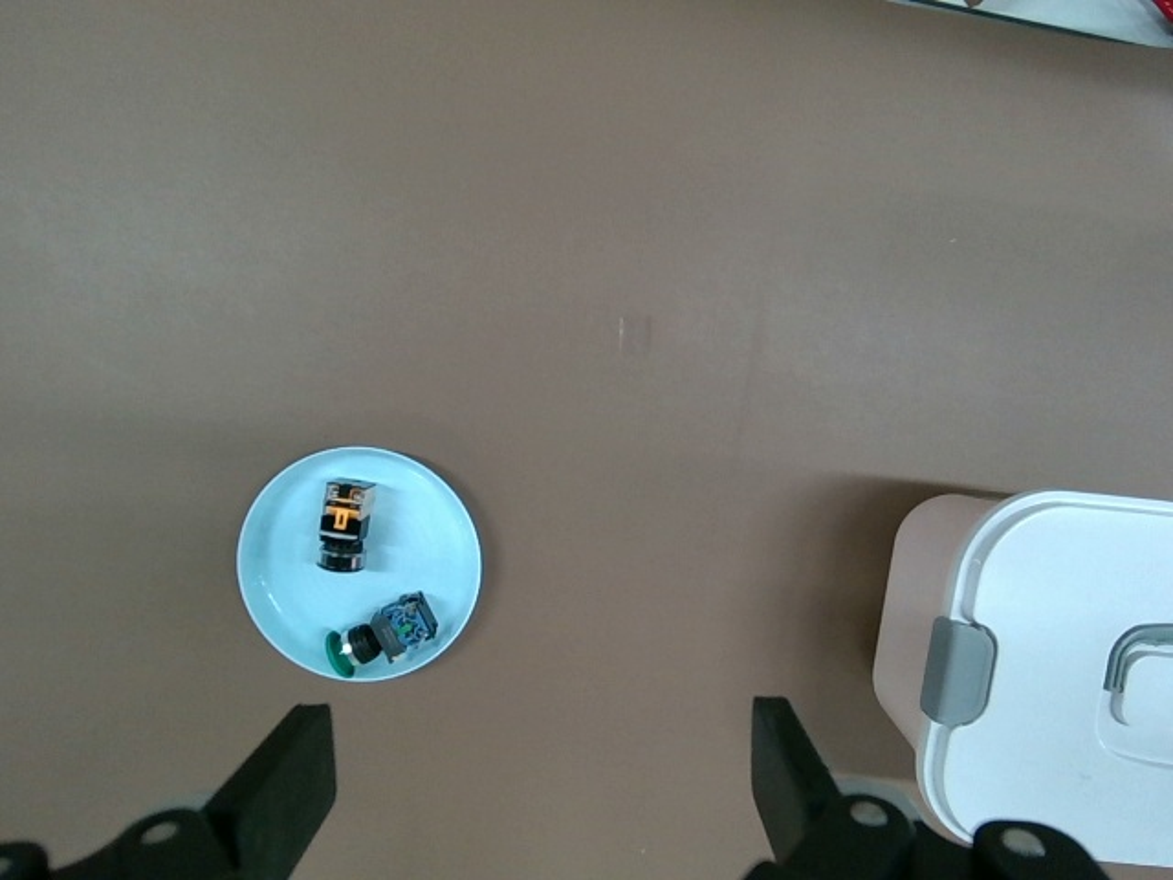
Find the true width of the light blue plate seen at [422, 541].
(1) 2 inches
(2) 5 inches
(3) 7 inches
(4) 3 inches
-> (3)
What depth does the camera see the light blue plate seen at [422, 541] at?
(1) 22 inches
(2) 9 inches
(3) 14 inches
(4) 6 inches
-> (1)
